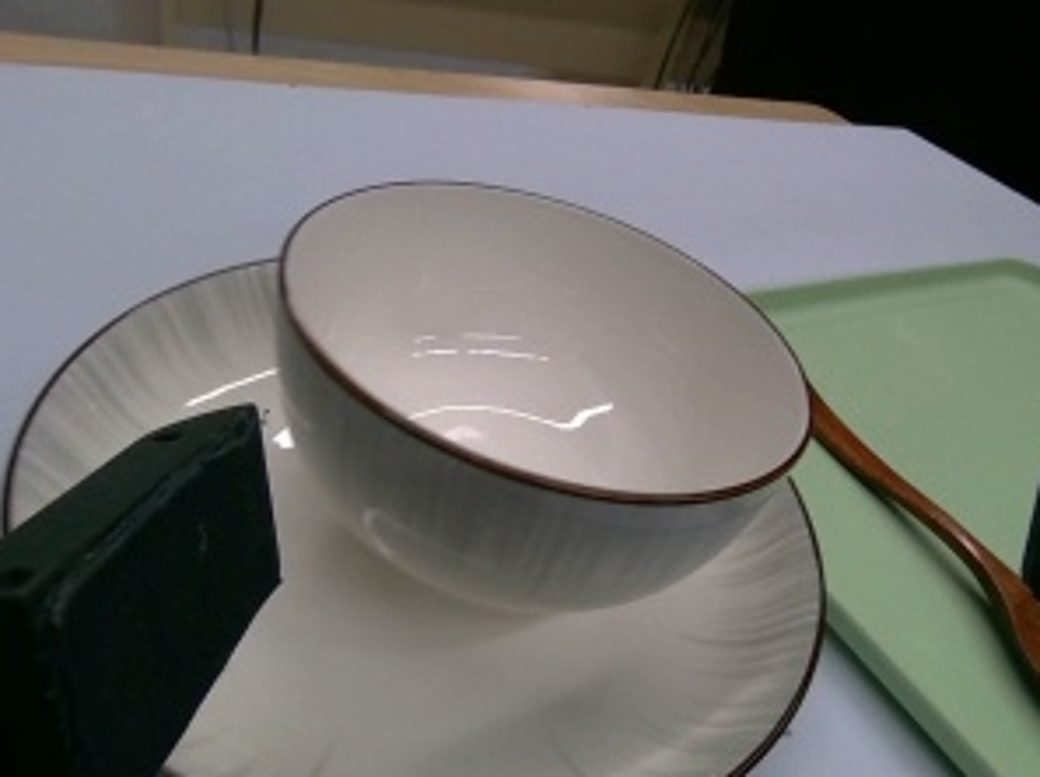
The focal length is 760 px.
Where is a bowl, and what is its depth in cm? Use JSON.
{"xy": [548, 393], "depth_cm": 20.9}
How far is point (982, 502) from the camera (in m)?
0.285
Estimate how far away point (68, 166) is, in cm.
28.7
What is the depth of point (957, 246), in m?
0.511
